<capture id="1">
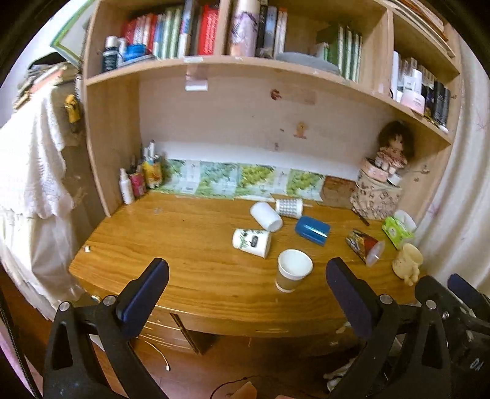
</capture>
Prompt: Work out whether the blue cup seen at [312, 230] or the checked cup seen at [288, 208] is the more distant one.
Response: The checked cup

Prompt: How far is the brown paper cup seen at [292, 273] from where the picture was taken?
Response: Roughly 358 mm

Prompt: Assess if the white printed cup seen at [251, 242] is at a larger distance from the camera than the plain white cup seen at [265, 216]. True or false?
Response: False

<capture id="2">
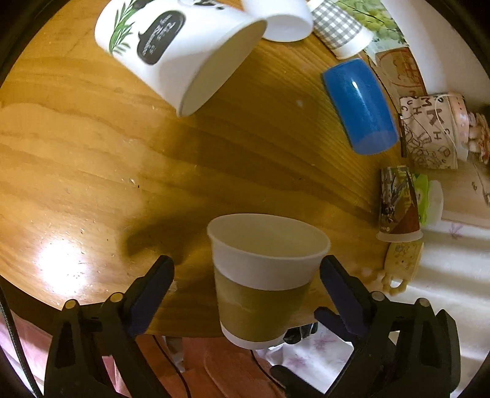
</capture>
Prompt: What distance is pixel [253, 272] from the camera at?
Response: Roughly 81 mm

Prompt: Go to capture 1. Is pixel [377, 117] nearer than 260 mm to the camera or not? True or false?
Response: False

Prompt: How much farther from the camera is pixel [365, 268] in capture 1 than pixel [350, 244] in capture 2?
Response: 227 mm

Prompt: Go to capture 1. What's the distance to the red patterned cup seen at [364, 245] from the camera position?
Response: Roughly 455 mm

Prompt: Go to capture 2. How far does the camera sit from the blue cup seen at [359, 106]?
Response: Roughly 144 mm

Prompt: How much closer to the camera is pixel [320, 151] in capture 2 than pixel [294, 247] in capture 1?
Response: 342 mm

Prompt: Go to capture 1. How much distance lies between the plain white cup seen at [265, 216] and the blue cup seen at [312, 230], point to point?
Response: Roughly 142 mm

